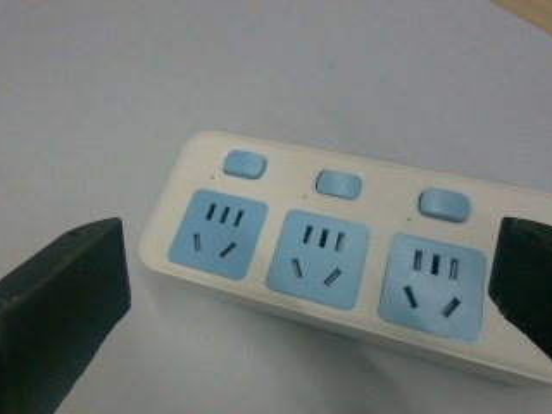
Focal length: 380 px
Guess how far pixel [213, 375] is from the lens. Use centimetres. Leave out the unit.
15.6
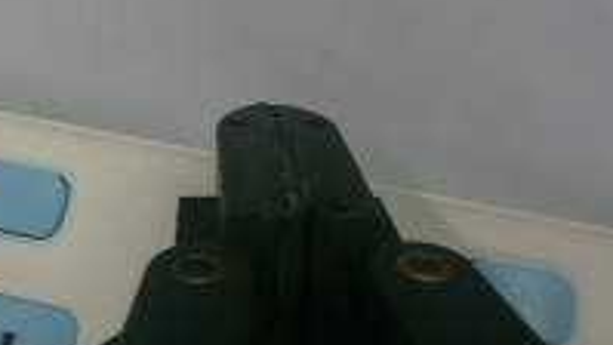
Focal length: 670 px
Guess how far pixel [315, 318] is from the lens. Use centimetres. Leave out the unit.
7.8
